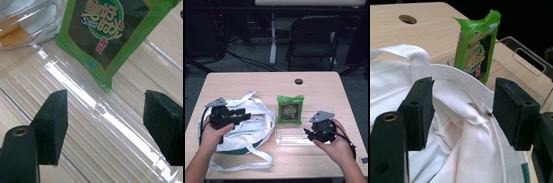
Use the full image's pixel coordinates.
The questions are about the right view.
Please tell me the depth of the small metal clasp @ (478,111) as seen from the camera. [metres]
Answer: 0.216 meters
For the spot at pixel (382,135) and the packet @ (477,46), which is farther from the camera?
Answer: the packet @ (477,46)
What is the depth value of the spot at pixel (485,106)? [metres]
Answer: 0.218 meters
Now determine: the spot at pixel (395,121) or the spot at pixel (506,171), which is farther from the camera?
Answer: the spot at pixel (506,171)
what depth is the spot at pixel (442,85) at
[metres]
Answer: 0.227 meters
